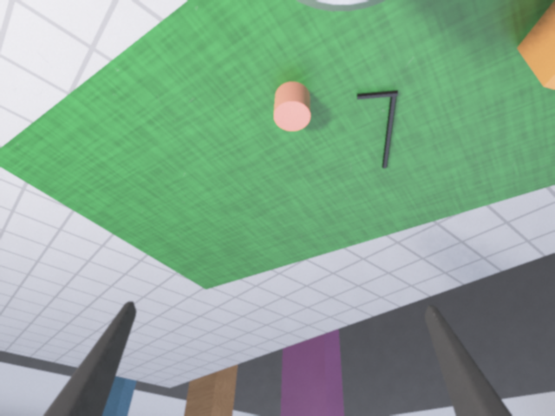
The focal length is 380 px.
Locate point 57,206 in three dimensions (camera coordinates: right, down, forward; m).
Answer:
(-0.244, -0.001, 0.418)

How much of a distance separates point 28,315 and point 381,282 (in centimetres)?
61.3

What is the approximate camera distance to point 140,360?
0.855 m

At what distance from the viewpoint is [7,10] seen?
25.2 cm

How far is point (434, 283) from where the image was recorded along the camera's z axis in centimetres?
52.2

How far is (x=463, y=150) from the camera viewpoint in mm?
331

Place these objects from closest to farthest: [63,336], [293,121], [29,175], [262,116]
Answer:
[293,121], [262,116], [29,175], [63,336]

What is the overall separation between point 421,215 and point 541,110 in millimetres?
147

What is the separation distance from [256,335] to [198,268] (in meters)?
0.256

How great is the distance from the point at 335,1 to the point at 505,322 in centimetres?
288.0

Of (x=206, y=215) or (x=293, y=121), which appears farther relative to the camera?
(x=206, y=215)

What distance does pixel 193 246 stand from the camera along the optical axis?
470mm

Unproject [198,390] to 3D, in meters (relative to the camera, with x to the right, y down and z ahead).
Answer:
(-0.429, 0.988, 2.043)

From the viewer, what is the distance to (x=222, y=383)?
1.971 metres

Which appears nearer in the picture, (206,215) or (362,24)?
(362,24)

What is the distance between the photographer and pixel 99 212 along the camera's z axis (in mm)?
423

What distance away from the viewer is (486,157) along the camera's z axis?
1.103 feet
